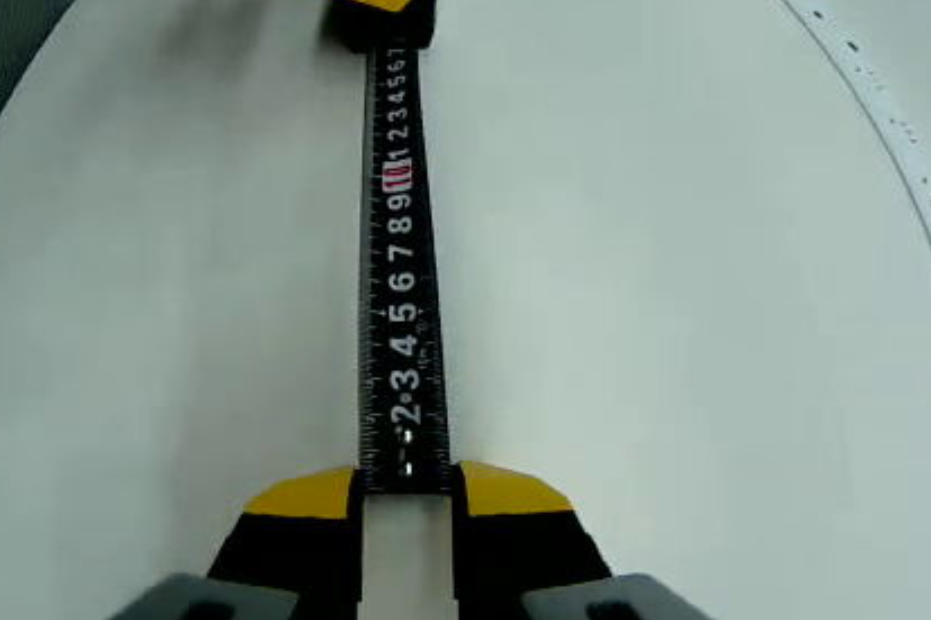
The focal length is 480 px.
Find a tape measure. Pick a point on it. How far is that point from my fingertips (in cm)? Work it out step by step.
Where the fingertips would meet: pixel (427, 458), depth ≈ 12.5 cm
Tape measure: pixel (401, 351), depth ≈ 12.6 cm
Forward = object depth − fingertip depth = 12.6 − 12.5 = 0.1 cm
Right of the fingertips ≈ -0.7 cm
Down from the fingertips ≈ -3.2 cm
Straight-line distance = √(forward² + right² + down²) = √(0.1² + (-0.7)² + (-3.2)²) = 3.3 cm
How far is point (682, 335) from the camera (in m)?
0.137
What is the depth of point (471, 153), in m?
0.178
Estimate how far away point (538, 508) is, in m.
0.081
